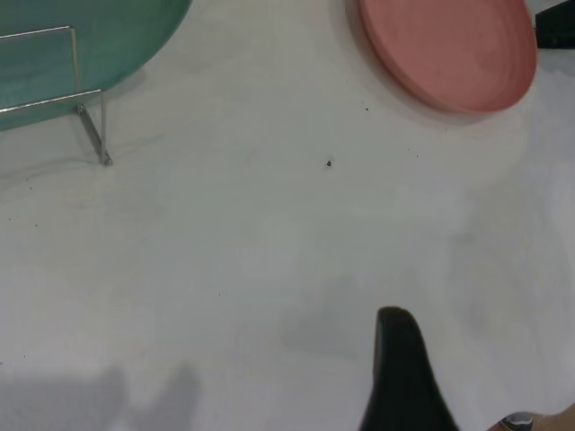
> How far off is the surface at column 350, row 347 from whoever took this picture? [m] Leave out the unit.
0.397
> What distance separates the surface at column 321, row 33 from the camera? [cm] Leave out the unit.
46.2
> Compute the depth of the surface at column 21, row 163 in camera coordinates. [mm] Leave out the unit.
337
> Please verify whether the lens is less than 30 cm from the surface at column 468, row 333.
No.
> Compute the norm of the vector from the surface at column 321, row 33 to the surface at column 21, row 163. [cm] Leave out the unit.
25.7
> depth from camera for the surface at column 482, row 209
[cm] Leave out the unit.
48.5
